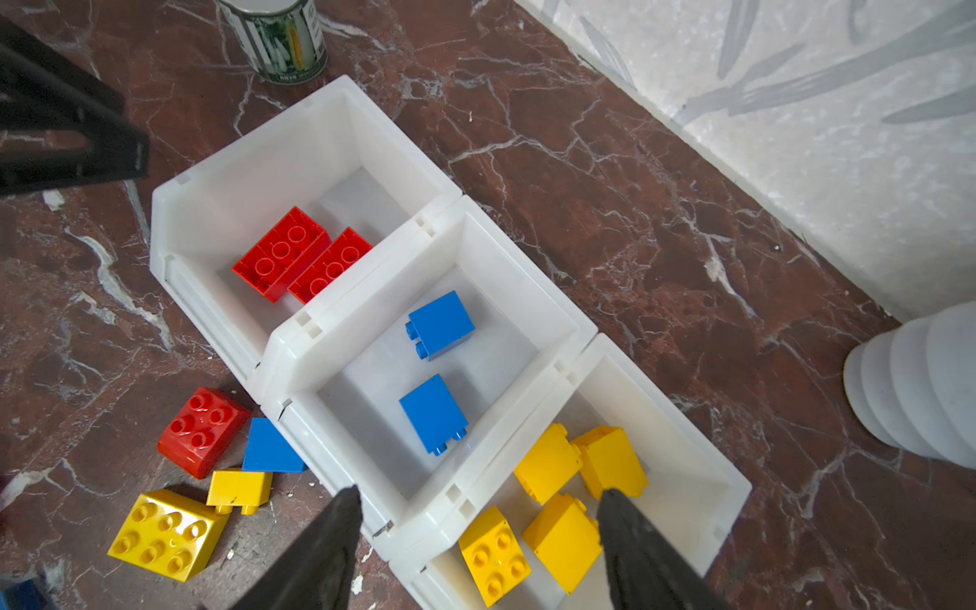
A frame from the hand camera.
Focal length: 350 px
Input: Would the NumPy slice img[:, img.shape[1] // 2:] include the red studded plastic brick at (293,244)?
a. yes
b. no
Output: b. no
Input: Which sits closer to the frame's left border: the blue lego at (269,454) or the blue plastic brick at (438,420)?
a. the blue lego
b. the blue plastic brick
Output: a. the blue lego
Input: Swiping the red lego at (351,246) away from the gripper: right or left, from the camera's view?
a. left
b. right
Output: a. left
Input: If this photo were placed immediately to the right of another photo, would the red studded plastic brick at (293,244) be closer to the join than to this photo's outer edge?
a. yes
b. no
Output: a. yes
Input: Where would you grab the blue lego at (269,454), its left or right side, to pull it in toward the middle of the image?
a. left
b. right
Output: b. right
